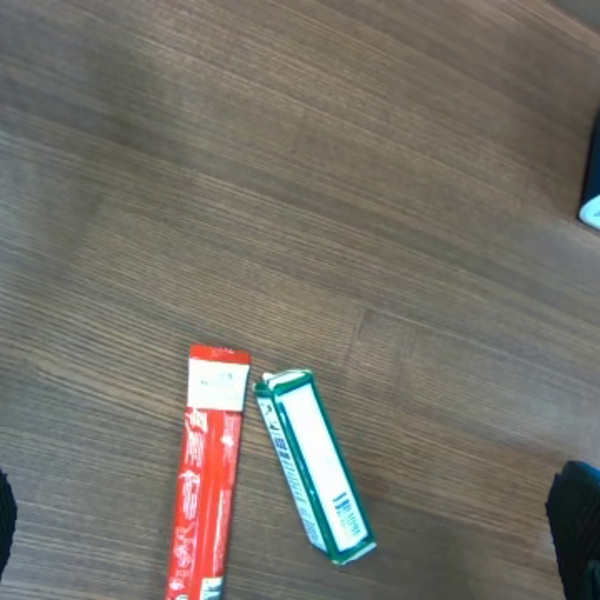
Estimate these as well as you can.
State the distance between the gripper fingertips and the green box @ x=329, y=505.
18.7 cm
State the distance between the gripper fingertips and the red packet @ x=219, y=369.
19.7 cm
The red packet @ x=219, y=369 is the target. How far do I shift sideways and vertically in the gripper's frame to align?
3.4 cm to the left / 8.7 cm down
